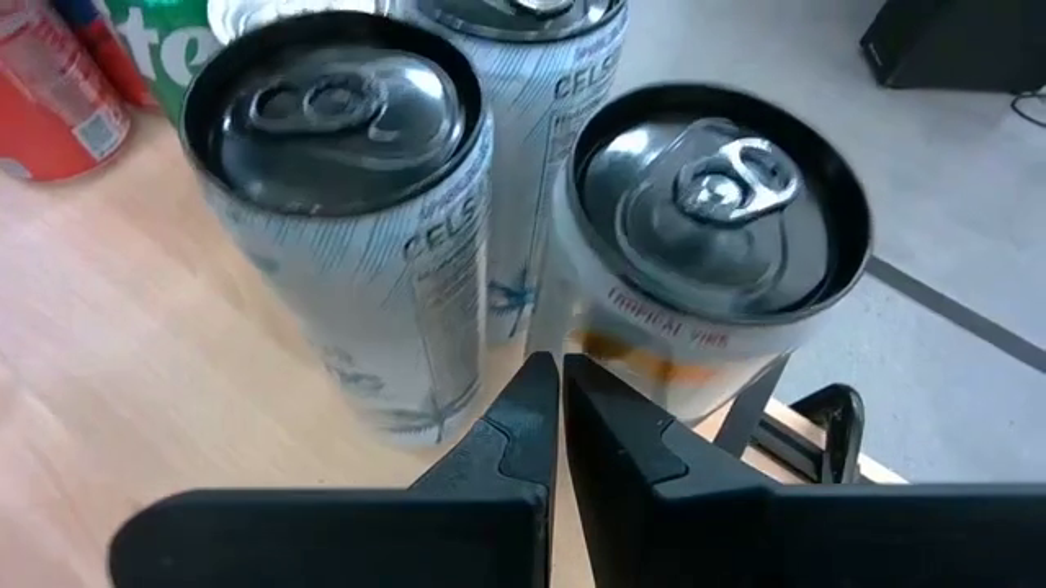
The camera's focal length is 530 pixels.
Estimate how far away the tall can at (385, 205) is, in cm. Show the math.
Actual size ≈ 5.1 cm
Edge pixels: (274, 287), (490, 129)
Size in pixels = √((490 − 274)² + (287 − 129)²) = 268 px
Depth = focal length × actual size / size in pixels = 530 × 5.1 / 268 = 10.1 cm
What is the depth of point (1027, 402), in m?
1.307
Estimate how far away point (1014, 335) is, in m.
1.396
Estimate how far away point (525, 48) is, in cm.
11.2
